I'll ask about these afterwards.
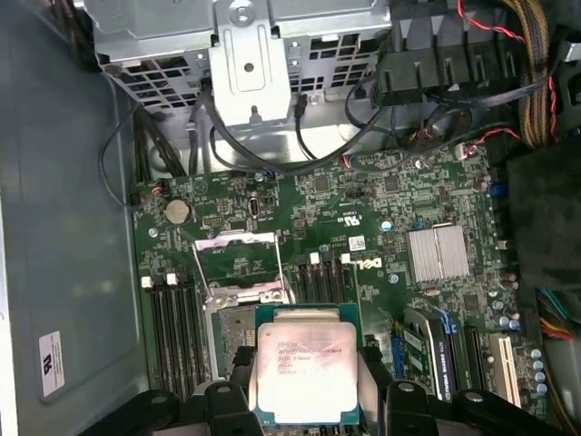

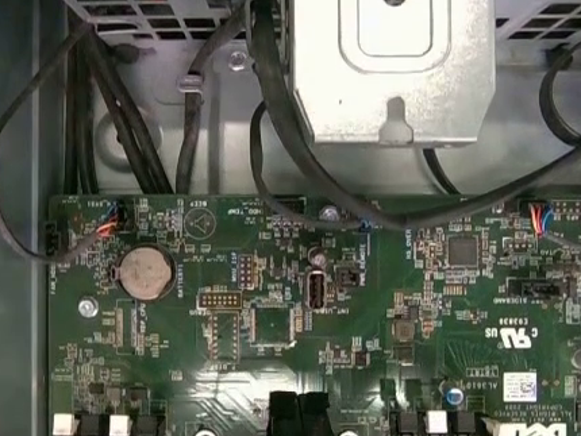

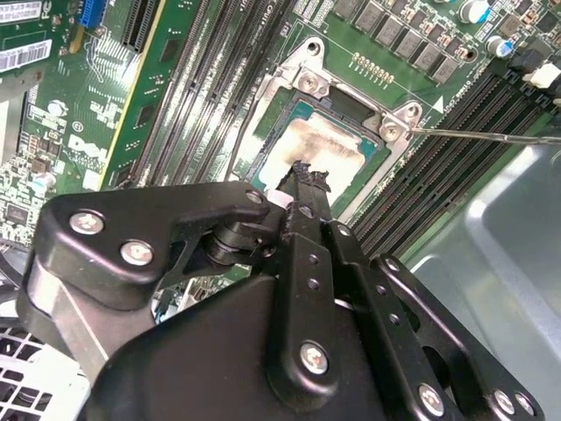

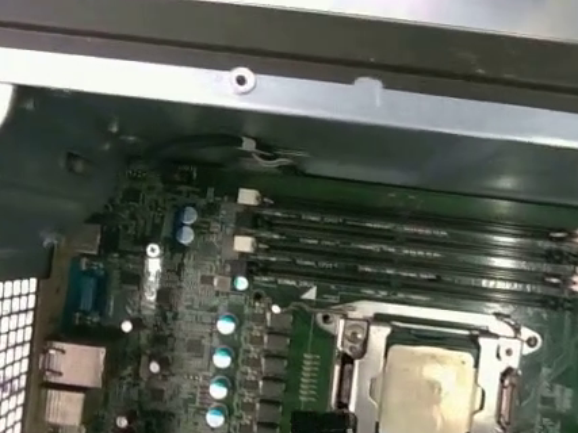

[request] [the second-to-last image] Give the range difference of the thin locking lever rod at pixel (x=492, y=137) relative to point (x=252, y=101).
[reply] About -4.0 cm
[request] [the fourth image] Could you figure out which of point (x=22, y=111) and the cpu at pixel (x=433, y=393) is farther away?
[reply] The cpu at pixel (x=433, y=393)
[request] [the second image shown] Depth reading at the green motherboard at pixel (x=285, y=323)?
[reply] About 20.9 cm
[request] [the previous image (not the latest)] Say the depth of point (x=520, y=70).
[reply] About 14.1 cm
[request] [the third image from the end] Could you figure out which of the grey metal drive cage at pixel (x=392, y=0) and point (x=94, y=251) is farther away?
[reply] Point (x=94, y=251)
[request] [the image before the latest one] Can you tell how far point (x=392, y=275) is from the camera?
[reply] About 11.2 cm
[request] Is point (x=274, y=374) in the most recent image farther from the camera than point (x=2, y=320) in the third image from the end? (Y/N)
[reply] Y
